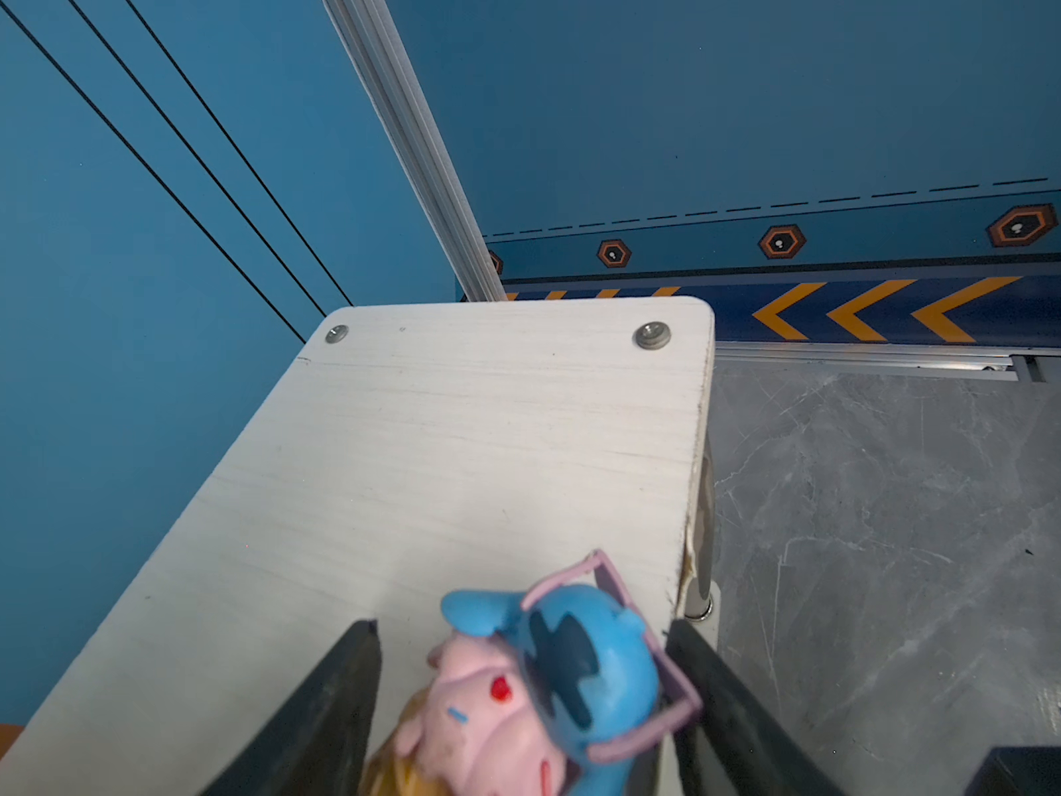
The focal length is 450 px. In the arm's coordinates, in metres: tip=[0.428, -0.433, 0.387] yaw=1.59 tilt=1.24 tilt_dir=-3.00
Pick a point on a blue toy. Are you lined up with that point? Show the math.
Blue toy: at (596, 667)
Going straight down, the gripper lands at: (523, 642)
Error right in the image: about 0.019 m
Error up in the image: about -0.010 m
Image right, in the arm's axes = (cos(yaw), sin(yaw)) = (cos(1.59), sin(1.59)) = (-0.019, 1.000)
Image up, in the arm's axes = (-sin(yaw), cos(yaw)) = (-1.000, -0.019)
Move = error right * image right + error up * image up = 0.019 * (-0.019, 1.000) + (-0.010) * (-1.000, -0.019) = (0.010, 0.019) m
Target = tip + move = (0.428, -0.433) + (0.010, 0.019) = (0.438, -0.414) m
Distance to move = sqrt(0.010^2 + 0.019^2) = 0.021 m
Lined up (within 0.02 m)? 0.021 >= 0.02, so no
